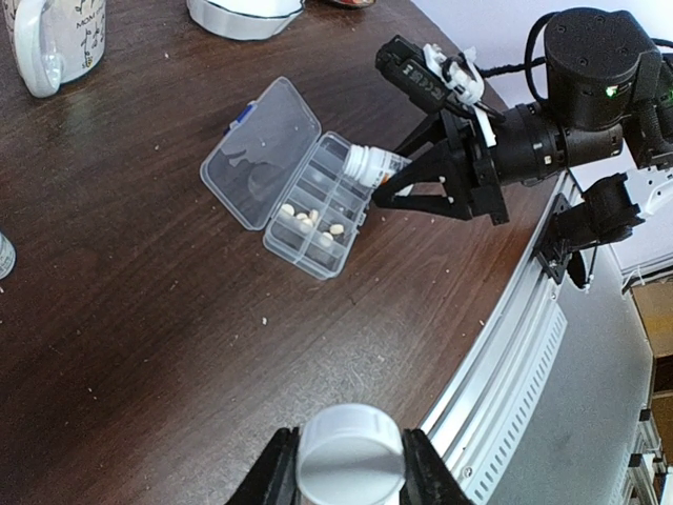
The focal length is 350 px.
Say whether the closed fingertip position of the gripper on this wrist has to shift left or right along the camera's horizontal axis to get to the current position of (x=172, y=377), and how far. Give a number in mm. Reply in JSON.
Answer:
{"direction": "left", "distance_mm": 115}

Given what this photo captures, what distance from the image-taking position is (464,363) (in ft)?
1.067

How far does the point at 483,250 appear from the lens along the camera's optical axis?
390mm

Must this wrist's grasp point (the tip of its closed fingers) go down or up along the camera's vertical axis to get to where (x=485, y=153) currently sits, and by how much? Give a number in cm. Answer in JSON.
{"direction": "up", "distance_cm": 12.6}

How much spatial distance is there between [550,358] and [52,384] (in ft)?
1.682

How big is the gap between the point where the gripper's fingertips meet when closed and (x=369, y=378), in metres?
0.186

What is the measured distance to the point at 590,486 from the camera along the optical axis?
37.8 cm

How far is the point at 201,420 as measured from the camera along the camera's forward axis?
20.5 cm

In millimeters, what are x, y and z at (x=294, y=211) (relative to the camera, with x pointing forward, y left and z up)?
(277, 41, 41)

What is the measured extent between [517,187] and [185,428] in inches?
20.17

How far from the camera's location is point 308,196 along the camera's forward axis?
27.4 cm

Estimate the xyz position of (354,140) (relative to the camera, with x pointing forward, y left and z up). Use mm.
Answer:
(346, -9, 125)

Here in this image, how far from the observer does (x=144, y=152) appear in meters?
0.239

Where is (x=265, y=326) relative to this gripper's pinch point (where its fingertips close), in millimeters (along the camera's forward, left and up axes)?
(154, 59, 8)

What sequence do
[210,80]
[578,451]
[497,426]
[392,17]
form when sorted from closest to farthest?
1. [210,80]
2. [497,426]
3. [578,451]
4. [392,17]

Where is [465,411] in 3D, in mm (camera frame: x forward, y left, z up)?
(308, -114, -143)

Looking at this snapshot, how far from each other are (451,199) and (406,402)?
170 mm

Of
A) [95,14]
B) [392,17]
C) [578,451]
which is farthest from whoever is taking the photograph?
[392,17]

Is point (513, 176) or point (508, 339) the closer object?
point (513, 176)

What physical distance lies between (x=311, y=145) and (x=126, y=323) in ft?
0.686

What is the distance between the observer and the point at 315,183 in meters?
0.282

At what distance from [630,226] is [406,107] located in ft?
1.130

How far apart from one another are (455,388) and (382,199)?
0.188 m

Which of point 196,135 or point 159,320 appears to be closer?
point 159,320

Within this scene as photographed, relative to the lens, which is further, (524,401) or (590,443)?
(590,443)

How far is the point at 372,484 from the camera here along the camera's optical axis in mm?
79

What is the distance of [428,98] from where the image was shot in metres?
0.207
